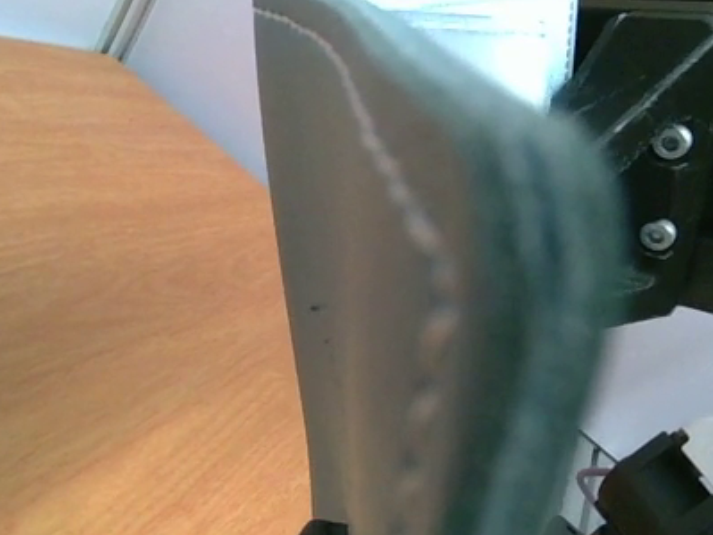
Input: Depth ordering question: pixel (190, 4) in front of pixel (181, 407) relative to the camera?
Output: Nope
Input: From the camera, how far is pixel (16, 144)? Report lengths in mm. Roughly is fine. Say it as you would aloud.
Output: Five hundred seventy-eight millimetres
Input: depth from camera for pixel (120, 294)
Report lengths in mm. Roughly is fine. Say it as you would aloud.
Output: Four hundred ninety-six millimetres
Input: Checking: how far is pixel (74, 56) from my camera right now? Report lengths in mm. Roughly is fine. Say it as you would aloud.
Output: Eight hundred one millimetres
